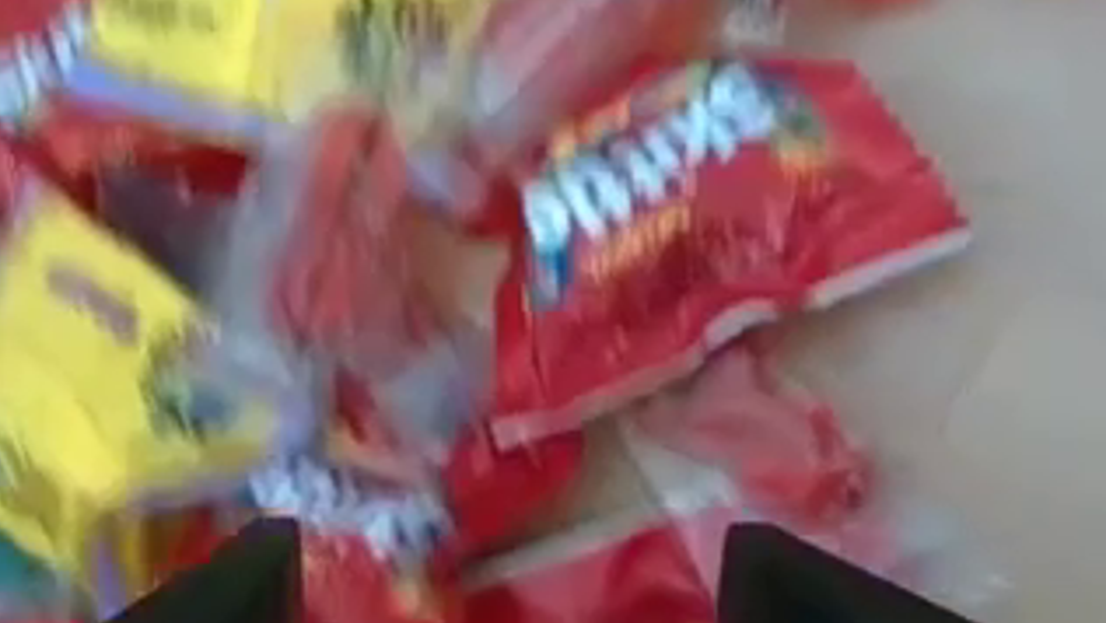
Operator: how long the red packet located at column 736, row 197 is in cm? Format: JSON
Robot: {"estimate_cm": 7.4}
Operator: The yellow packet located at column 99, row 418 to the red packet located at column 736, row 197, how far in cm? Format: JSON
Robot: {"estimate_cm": 13.2}
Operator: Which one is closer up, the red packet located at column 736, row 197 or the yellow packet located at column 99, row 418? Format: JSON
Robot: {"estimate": "red packet"}
